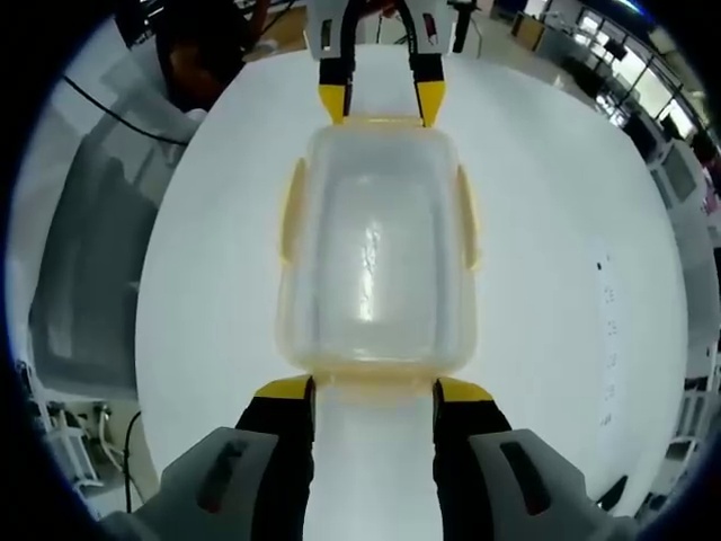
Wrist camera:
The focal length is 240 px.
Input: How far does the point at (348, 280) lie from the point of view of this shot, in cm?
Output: 17.8 centimetres
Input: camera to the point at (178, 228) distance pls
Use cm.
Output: 21.1 centimetres
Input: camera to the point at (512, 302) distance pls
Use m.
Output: 0.189 metres
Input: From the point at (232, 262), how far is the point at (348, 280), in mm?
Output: 118 millimetres
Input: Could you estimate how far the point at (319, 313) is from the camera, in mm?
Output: 171 millimetres
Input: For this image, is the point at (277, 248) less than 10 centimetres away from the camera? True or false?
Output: false
